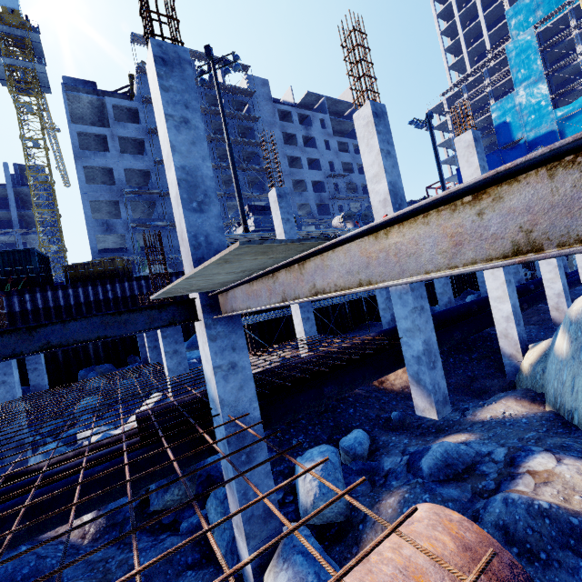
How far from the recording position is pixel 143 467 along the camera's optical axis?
18.0 feet

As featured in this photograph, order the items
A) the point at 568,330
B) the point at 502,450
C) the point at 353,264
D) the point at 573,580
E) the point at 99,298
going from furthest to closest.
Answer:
the point at 99,298
the point at 568,330
the point at 502,450
the point at 573,580
the point at 353,264

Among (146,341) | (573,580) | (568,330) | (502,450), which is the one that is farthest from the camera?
(146,341)

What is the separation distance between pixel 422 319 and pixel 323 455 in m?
3.89

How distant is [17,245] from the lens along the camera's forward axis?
47156 mm

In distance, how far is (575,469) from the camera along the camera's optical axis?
454cm

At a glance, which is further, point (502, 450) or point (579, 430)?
point (579, 430)

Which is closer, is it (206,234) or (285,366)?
(206,234)

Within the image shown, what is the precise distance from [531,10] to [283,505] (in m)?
79.8

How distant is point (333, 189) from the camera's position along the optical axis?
171 feet

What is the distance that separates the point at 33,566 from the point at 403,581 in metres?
6.75

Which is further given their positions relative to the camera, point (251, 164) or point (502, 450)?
point (251, 164)

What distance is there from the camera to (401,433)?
8.23m

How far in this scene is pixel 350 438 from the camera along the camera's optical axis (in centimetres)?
719

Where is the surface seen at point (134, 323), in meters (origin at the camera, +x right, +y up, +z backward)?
(-2.26, -0.46, -4.19)

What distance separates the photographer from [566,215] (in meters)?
1.09

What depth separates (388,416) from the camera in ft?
29.8

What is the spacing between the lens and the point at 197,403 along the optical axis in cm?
648

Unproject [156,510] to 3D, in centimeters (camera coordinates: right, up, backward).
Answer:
(-288, -472, -626)

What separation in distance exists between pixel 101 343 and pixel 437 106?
77.1m

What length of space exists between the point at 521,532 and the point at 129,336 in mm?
20495

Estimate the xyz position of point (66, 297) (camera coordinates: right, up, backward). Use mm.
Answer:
(-13637, -415, -17703)

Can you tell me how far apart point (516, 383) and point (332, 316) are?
9576 mm
